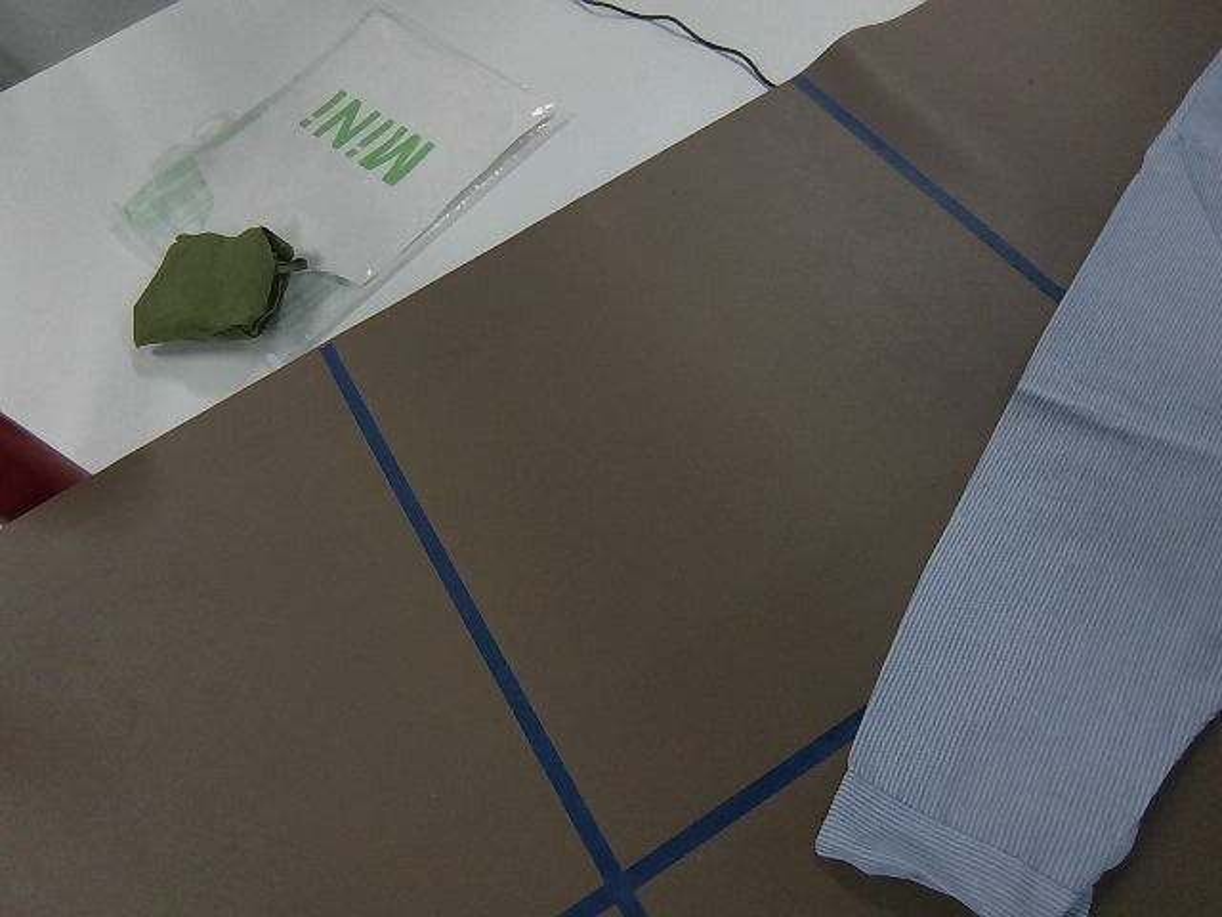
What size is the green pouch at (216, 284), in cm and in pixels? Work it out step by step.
Real size ≈ 12.6 cm
Edge pixels: (146, 290), (287, 280)
Size in pixels = √((287 - 146)² + (290 - 280)²) = 141 px
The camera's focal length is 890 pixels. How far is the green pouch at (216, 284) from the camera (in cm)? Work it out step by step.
Distance from the camera = focal length · real size / size in pixels = 890 · 12.6 / 141 = 79.5 cm
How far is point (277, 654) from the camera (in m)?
0.515
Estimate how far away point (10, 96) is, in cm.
100.5
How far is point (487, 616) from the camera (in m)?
0.505
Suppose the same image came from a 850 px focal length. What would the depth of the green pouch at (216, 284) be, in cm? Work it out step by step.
Distance from the camera = focal length · real size / size in pixels = 850 · 12.6 / 141 = 76.0 cm
